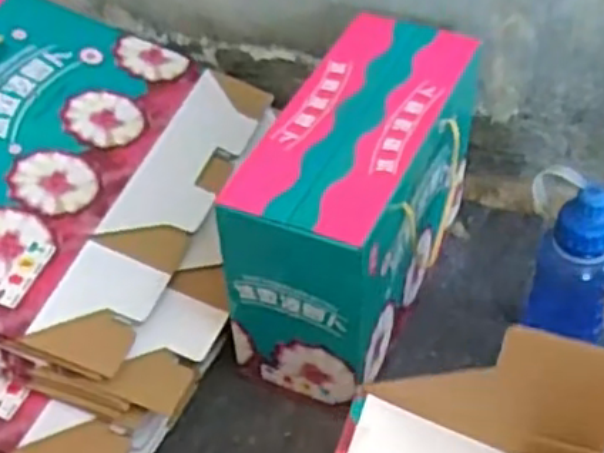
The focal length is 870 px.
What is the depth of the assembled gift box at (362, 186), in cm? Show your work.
Edge pixels: (432, 26), (257, 376)
True size ≈ 41.4 cm
Apparent size = sqrt((432 - 257)^2 + (376 - 26)^2) = 391 px
Distance = focal length * true size / apparent size = 870 * 41.4 / 391 = 92.1 cm
